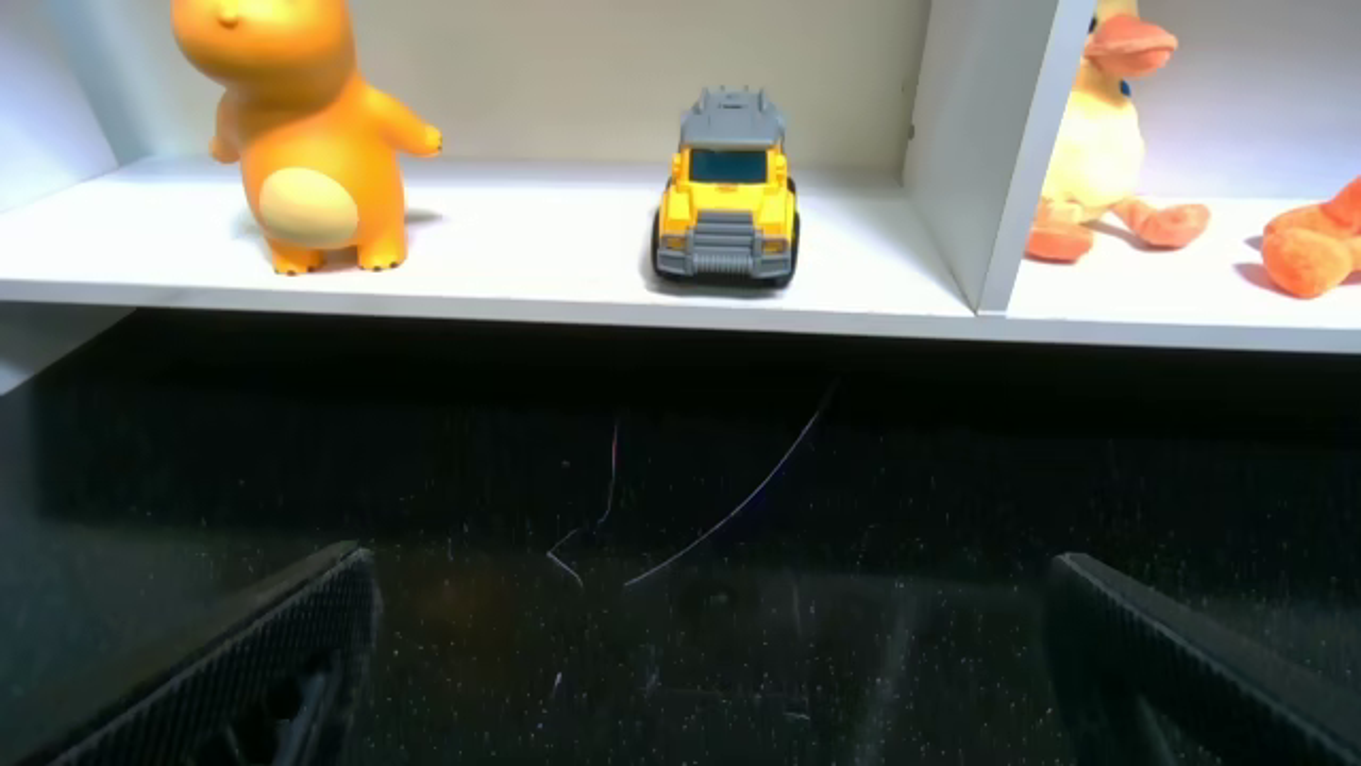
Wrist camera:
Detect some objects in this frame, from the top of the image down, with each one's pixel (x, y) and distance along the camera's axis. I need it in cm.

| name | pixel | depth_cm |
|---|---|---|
| orange dinosaur figurine | [315, 145] | 28.9 |
| yellow plush duck | [1098, 156] | 33.4 |
| yellow toy truck | [726, 209] | 28.0 |
| orange dinosaur figurine | [1308, 252] | 29.8 |

